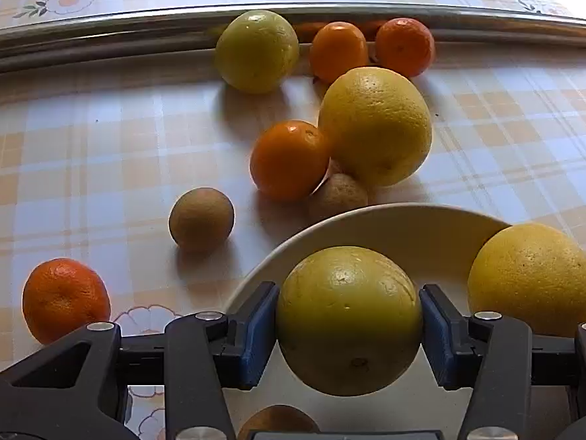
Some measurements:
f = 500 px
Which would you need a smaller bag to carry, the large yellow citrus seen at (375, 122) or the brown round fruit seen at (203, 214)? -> The brown round fruit
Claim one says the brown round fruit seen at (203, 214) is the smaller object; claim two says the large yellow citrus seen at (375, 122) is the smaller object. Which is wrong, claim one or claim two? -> Claim two
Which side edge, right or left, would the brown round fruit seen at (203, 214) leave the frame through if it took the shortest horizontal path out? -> Left
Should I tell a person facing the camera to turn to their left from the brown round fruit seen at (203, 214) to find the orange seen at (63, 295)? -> No
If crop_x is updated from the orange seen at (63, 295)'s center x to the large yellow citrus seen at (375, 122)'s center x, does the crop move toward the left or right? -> Right
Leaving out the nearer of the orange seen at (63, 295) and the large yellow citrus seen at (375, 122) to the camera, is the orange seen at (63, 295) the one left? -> No
